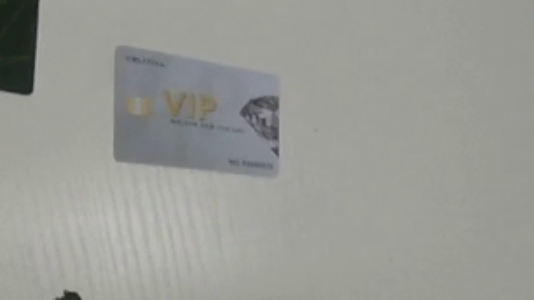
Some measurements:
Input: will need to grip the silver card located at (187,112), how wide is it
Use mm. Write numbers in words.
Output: fifty-four millimetres
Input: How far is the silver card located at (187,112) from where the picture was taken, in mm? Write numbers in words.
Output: three hundred twenty-five millimetres
